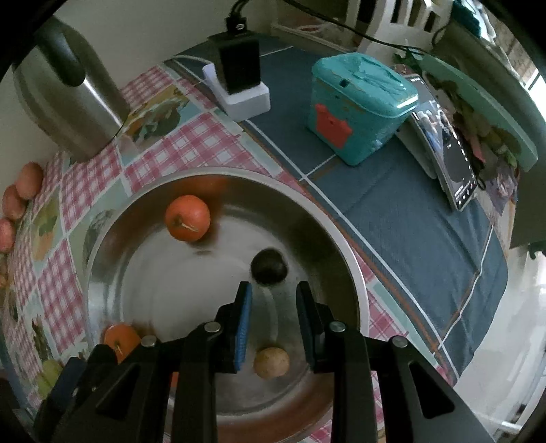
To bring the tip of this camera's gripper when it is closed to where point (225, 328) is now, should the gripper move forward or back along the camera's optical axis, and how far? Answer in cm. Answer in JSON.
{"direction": "back", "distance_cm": 5.1}

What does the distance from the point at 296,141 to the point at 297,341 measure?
0.186 m

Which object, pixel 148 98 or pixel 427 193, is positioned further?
pixel 148 98

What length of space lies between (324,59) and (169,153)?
0.591 feet

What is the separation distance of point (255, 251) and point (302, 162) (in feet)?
0.316

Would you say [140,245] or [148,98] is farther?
[148,98]

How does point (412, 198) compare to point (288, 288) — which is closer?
point (288, 288)

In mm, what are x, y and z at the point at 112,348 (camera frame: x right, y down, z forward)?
(-134, 95, 117)

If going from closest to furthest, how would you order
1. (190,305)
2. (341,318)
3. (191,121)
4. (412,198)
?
1. (341,318)
2. (190,305)
3. (412,198)
4. (191,121)

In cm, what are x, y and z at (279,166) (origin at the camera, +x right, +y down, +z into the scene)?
(0.7, -6.3, 18.9)

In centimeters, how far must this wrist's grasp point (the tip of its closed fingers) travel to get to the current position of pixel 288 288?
3.3

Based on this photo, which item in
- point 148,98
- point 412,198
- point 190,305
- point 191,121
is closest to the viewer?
point 190,305

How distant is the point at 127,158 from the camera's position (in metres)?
0.199

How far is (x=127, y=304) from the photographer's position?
155 mm

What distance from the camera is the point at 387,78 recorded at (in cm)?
11.5

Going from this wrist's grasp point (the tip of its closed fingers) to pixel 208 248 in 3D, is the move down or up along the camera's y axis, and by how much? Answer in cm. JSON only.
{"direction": "up", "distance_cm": 2.4}

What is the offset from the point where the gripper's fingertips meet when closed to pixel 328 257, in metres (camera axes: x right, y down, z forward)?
(0.038, -0.020, 0.014)

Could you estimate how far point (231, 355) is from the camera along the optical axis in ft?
0.219

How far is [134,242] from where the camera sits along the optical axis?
162 mm

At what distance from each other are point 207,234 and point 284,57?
0.313 metres

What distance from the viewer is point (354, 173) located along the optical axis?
189 millimetres

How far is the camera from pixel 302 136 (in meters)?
0.201

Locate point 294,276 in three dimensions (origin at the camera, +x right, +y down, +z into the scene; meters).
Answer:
(0.017, 0.033, 0.161)

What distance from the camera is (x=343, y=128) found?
155 millimetres

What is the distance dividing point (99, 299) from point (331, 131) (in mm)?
265

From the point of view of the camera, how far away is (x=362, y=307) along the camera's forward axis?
0.123 m

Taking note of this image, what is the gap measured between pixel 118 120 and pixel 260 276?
0.299m
